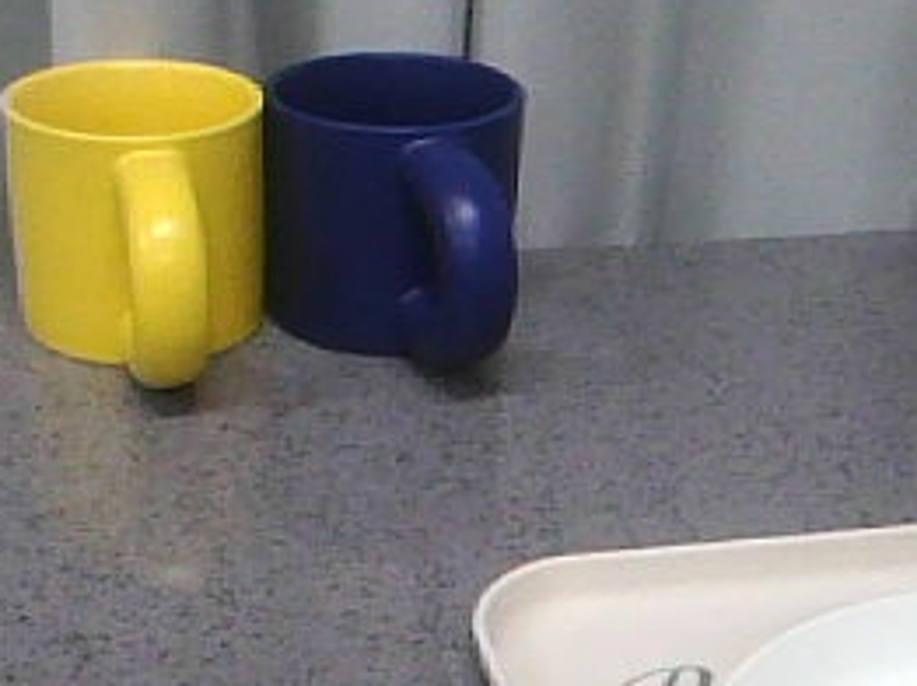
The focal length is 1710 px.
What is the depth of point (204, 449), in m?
0.533
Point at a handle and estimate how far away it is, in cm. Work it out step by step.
Location: (463, 313)
Edges: (456, 366), (461, 149)
Size in the image = √((461 − 456)² + (366 − 149)²) = 217 px
Real size ≈ 6.9 cm
Depth = focal length × real size / size in the image = 1710 × 6.9 / 217 = 54.4 cm
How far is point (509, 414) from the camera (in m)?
0.554
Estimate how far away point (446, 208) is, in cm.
53.4
